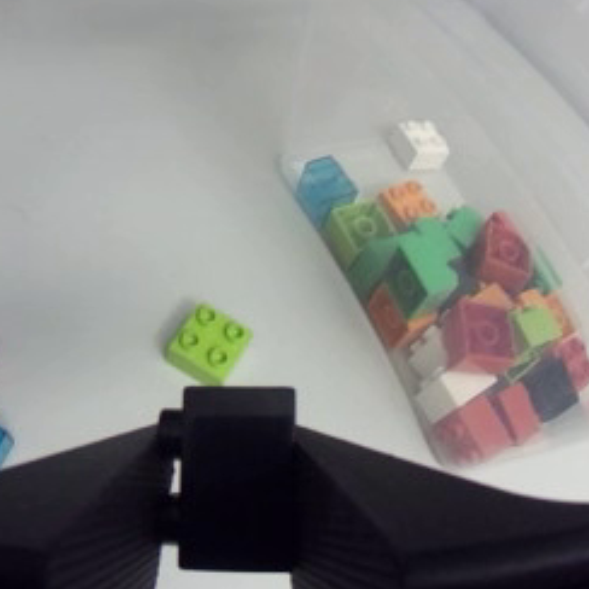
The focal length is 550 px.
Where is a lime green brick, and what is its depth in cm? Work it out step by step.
Location: (208, 343)
Endpoints: (189, 375), (224, 318)
Apparent span = √((224 - 189)² + (375 - 318)²) = 67 px
Physical span ≈ 3.3 cm
Distance = focal length · physical span / apparent span = 550 · 3.3 / 67 = 27.1 cm
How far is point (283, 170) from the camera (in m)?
0.352
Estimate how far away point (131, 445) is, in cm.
8.6
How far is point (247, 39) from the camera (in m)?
0.433
